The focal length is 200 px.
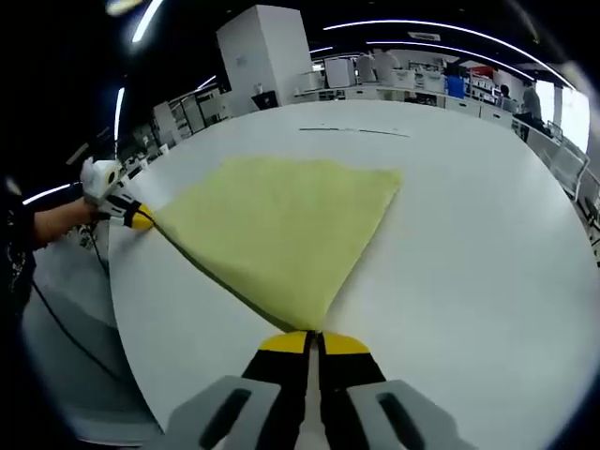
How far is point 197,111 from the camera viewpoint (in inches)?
162.21

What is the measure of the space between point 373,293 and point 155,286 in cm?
23.2

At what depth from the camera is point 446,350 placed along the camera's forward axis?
8.9 cm

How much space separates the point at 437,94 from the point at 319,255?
7.511 ft

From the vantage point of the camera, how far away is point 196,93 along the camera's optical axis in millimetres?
3788

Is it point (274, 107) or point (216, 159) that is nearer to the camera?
point (216, 159)

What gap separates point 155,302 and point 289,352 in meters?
0.176

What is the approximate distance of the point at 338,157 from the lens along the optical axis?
0.299 m

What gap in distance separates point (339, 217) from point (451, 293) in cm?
11.9

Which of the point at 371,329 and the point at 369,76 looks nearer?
the point at 371,329

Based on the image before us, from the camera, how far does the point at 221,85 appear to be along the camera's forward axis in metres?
2.265

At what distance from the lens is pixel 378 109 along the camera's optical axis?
1.922ft

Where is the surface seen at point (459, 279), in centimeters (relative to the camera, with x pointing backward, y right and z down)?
(-12.1, 11.7, 3.2)

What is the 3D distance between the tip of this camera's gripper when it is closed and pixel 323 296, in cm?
1.7

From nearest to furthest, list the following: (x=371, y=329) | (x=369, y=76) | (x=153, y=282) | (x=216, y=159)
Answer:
(x=371, y=329), (x=153, y=282), (x=216, y=159), (x=369, y=76)

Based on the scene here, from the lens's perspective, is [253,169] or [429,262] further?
[253,169]

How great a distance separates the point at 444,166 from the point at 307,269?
265mm

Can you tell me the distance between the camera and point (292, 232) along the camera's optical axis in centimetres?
18.1

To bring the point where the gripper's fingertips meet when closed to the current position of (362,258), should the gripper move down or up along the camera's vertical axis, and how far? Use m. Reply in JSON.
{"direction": "up", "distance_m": 0.040}

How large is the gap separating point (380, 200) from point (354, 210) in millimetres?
33

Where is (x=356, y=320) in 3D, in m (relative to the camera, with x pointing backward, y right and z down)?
(-0.121, 0.030, 0.053)

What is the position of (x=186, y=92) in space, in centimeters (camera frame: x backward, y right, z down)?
(-360.2, -353.7, -418.2)

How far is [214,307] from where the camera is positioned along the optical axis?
0.147 meters

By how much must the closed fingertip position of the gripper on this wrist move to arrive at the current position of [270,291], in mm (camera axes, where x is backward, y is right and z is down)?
(-14, -41, -17)

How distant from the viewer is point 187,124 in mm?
4197

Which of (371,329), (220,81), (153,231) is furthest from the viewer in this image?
(220,81)

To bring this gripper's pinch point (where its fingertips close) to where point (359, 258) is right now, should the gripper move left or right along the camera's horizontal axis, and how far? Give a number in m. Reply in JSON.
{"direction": "right", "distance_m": 0.028}
